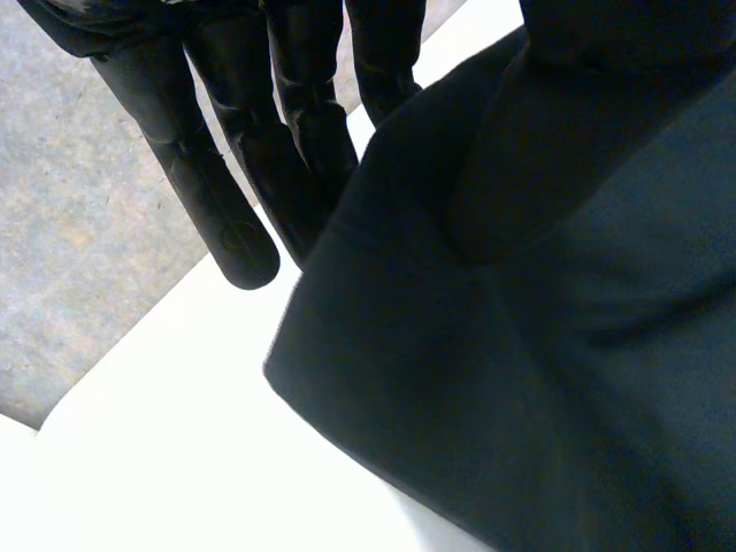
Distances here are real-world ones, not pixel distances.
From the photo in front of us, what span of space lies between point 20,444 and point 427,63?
802 millimetres

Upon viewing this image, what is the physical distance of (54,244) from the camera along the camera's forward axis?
0.60m

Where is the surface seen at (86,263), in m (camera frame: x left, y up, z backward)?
(0.395, 0.022, -0.627)

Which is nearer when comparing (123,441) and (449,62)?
(123,441)

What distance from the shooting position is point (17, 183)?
56.4 centimetres

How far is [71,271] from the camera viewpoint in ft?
2.04

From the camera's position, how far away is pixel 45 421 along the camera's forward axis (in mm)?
658

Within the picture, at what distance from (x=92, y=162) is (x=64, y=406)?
1.123 feet

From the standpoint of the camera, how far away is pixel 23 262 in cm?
59.1

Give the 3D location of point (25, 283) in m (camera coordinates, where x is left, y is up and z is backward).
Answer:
(0.460, -0.005, -0.600)

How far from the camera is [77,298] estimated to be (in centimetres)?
63.5

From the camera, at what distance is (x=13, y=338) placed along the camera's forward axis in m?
0.61

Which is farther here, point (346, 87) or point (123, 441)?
point (346, 87)

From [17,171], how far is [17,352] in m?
0.25

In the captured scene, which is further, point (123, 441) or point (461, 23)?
point (461, 23)

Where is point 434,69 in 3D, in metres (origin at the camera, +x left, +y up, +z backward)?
(-0.100, 0.324, -0.691)

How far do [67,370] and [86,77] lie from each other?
0.41 meters

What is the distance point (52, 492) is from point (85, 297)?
10.21 inches

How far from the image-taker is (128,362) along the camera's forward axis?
24.01 inches

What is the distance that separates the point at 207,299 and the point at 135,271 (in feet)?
0.48

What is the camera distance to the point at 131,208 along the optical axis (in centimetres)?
63.5
